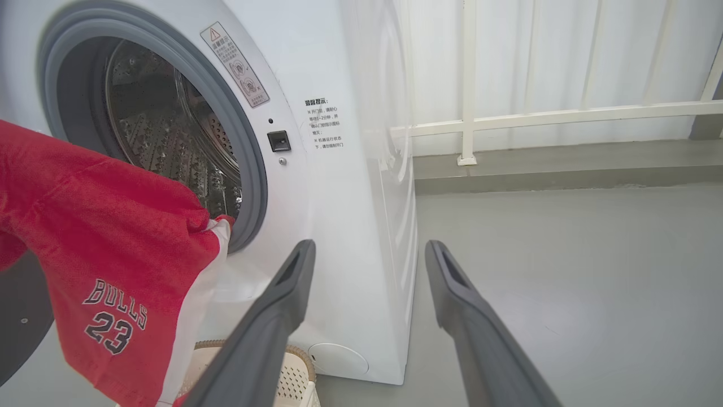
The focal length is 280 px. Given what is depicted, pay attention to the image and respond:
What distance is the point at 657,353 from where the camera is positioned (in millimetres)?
415

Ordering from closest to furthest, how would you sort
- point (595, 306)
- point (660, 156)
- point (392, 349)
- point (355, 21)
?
1. point (355, 21)
2. point (392, 349)
3. point (595, 306)
4. point (660, 156)

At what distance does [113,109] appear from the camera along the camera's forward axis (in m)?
0.40

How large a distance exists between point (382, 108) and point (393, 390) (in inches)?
17.14

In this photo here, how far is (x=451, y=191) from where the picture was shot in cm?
100.6

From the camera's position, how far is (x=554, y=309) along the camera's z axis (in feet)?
1.75

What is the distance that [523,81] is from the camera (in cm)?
90.6

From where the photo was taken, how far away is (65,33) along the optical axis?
0.26 metres

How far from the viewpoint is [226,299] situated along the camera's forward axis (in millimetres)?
426

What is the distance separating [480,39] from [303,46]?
904 mm

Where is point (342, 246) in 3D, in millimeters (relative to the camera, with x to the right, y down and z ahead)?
(-23, 23, 311)

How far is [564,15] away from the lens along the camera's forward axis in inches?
31.05

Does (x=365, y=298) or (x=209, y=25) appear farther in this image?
(x=365, y=298)

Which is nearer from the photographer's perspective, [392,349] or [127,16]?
[127,16]

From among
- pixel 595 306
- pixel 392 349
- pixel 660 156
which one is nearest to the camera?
pixel 392 349

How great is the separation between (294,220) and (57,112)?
1.058 feet

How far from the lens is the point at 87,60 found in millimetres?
309

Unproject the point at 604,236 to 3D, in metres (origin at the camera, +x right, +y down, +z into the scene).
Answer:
(0.599, 0.025, 0.679)

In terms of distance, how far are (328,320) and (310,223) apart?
16.2 centimetres

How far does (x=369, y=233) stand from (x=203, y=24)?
0.787 ft

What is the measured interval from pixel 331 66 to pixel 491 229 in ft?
2.34

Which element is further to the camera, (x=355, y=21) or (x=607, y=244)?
(x=607, y=244)

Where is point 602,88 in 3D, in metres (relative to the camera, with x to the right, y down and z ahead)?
(0.769, -0.442, 0.866)
